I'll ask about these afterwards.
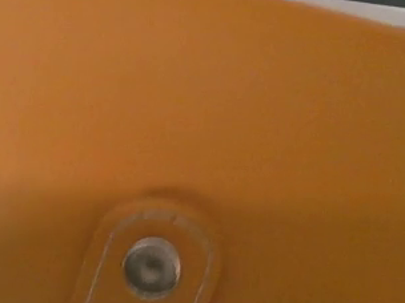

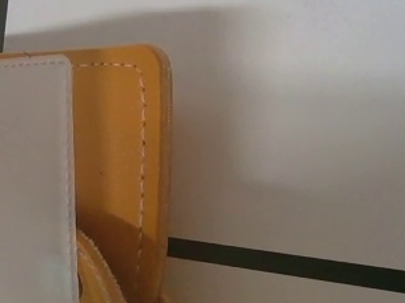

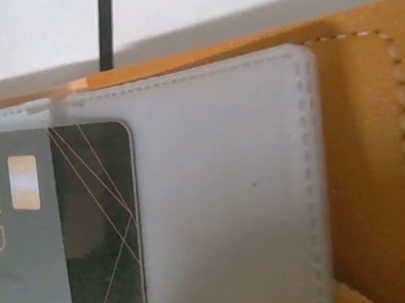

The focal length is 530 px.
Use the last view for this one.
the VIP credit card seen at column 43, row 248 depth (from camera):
10.1 centimetres
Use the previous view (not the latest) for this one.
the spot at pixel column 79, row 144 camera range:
9.4 centimetres
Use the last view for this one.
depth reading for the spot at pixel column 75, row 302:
9.8 centimetres
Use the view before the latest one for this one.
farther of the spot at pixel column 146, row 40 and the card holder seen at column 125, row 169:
the spot at pixel column 146, row 40
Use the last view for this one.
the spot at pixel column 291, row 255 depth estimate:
7.5 centimetres
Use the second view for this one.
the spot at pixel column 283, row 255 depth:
10.1 centimetres
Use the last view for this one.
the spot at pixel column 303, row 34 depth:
7.5 centimetres
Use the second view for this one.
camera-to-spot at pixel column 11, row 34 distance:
11.9 centimetres
